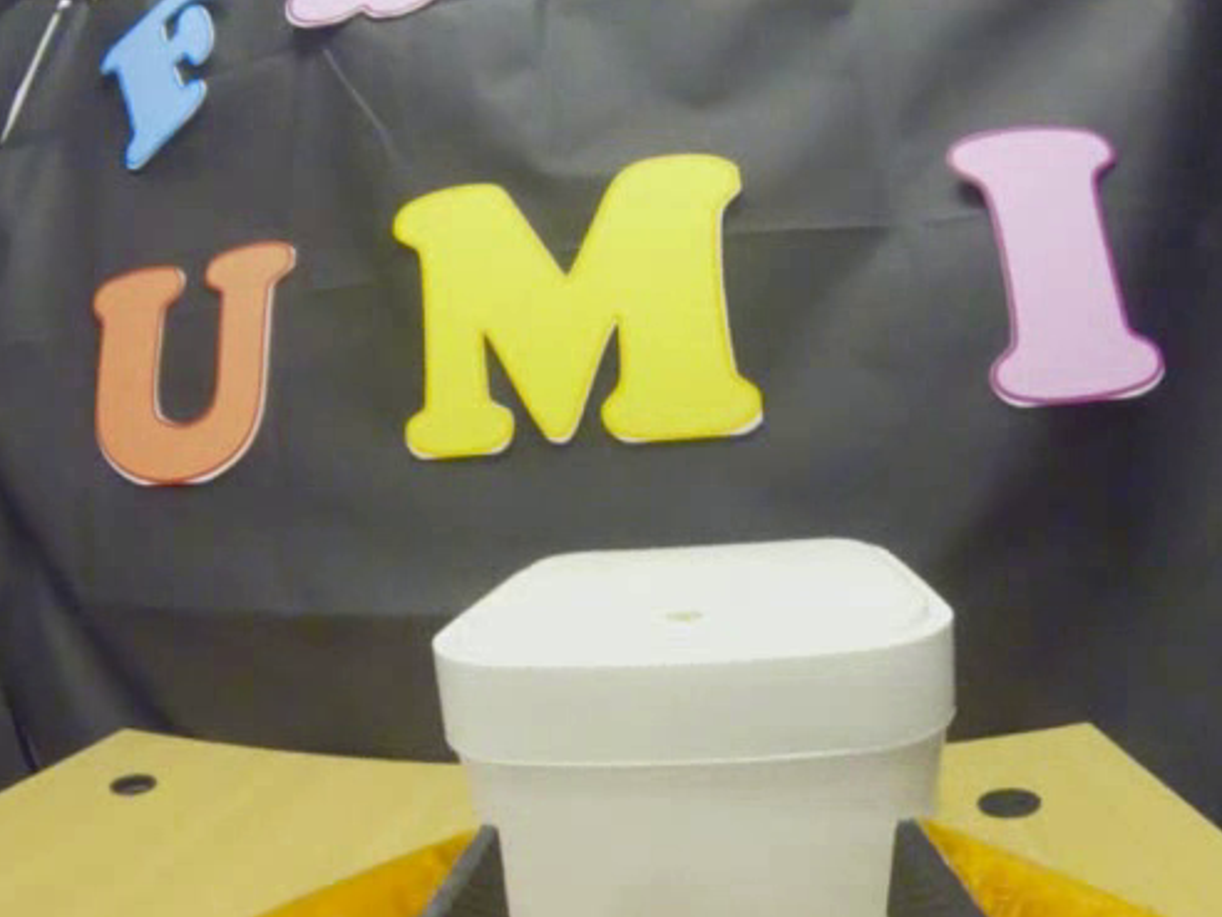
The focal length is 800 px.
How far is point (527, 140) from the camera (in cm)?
72.8
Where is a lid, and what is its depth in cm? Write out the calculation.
Position in the image: (642, 657)
Endpoints: (436, 668), (950, 639)
Apparent size = √((950 − 436)² + (668 − 639)²) = 515 px
True size ≈ 18.7 cm
Depth = focal length × true size ÷ apparent size = 800 × 18.7 ÷ 515 = 29.0 cm
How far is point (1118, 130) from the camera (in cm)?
62.8
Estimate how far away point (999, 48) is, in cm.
66.1
